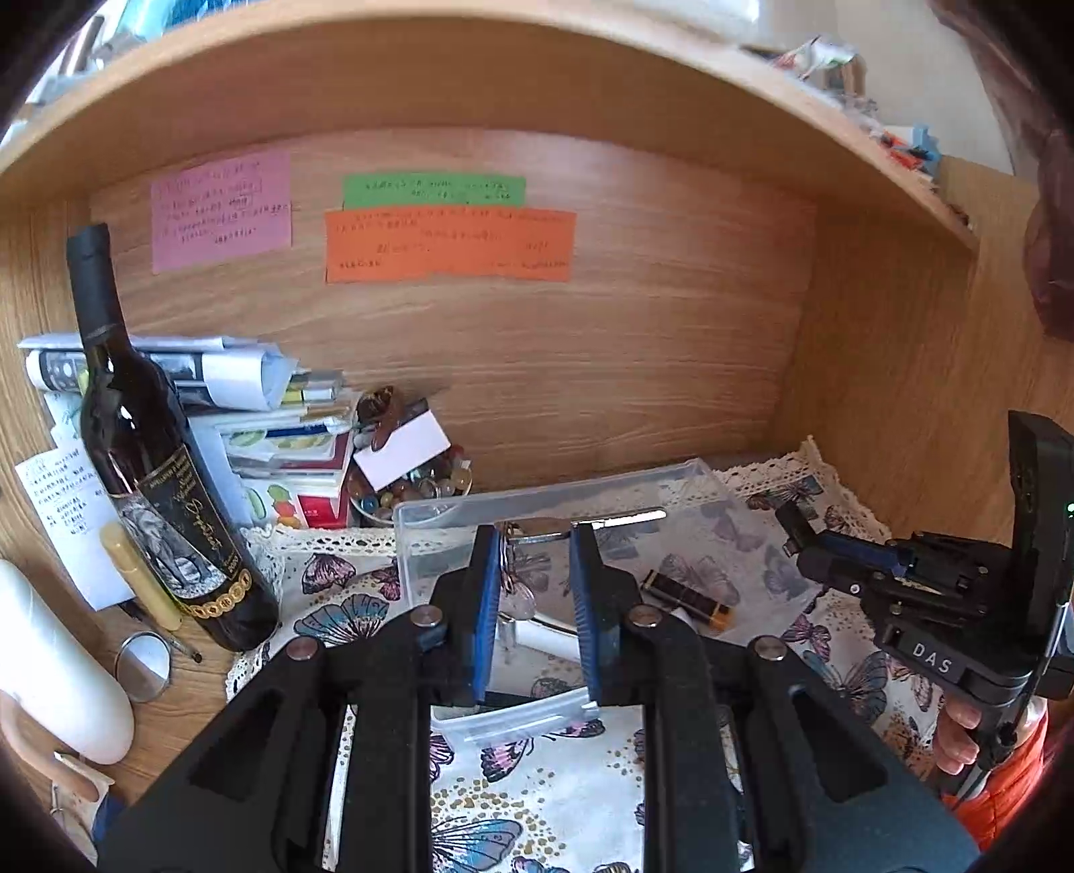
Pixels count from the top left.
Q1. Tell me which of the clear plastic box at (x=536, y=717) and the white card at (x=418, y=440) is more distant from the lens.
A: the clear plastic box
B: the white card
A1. B

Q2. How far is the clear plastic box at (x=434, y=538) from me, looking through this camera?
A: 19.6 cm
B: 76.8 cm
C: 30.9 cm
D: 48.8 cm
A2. C

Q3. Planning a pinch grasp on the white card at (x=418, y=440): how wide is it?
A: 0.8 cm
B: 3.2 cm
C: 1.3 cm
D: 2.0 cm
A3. B

